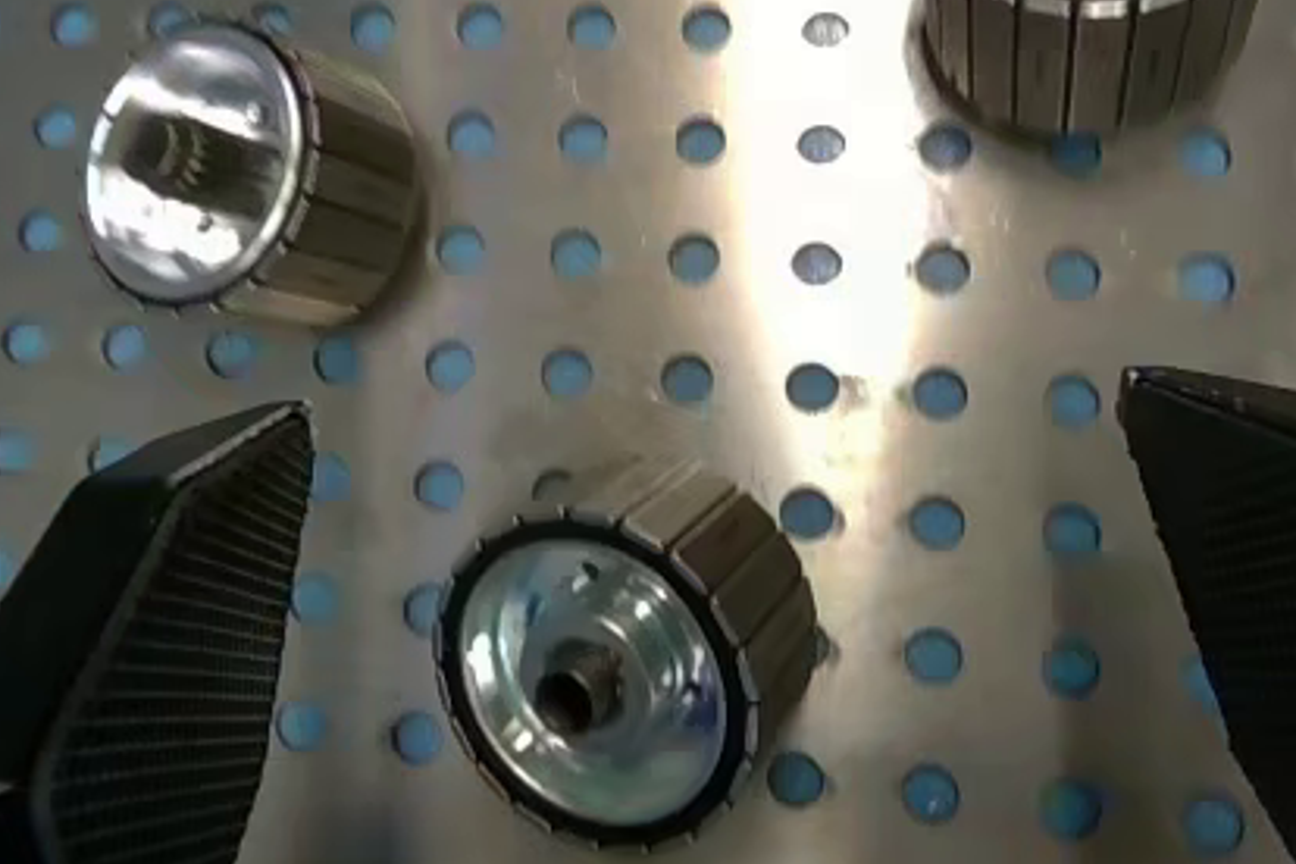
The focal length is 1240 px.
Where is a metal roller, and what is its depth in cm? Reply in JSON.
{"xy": [624, 640], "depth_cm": 11.6}
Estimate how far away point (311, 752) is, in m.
0.142
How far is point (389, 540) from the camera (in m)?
0.146
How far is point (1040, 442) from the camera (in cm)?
13.6
